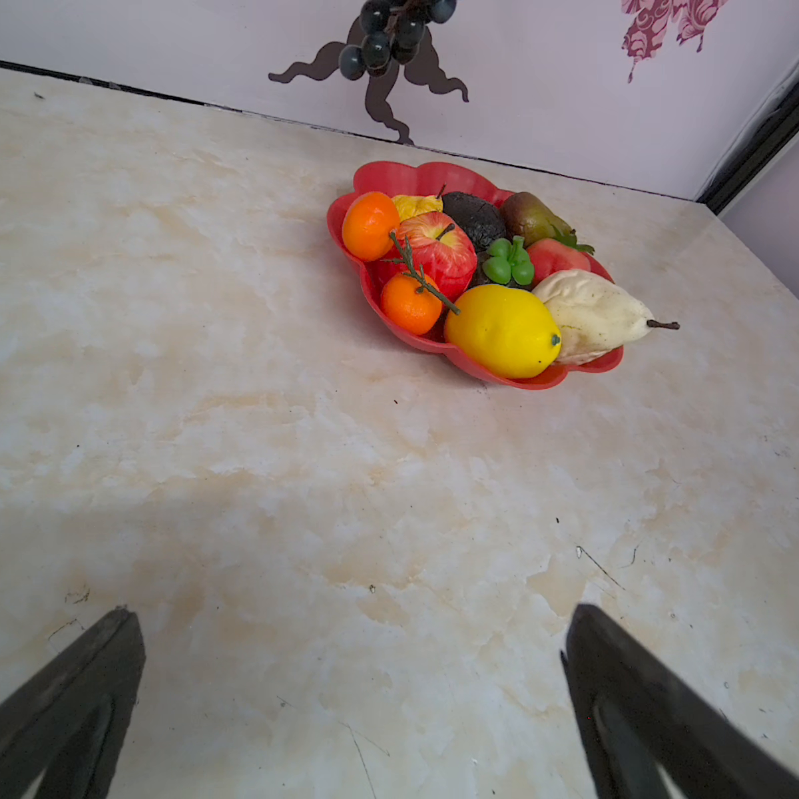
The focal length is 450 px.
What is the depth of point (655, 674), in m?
0.073
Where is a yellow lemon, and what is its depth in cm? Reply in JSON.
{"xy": [503, 328], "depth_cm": 28.8}
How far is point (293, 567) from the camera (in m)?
0.236
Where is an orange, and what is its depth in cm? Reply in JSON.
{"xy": [370, 220], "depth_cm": 30.0}
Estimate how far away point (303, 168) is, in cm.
45.9
